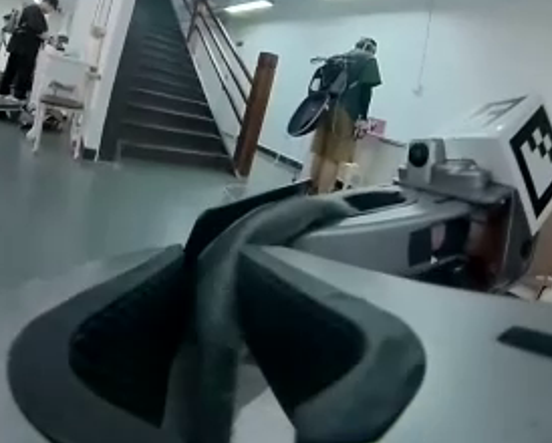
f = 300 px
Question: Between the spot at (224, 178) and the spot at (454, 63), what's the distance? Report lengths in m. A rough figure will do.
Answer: about 2.47 m

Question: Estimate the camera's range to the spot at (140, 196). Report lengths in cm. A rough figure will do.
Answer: about 180 cm

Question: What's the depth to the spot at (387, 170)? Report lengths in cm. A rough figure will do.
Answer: about 289 cm

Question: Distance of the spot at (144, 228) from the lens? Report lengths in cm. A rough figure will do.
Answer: about 149 cm

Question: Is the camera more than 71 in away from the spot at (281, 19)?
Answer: yes

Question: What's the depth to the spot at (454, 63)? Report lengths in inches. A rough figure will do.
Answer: about 101 in

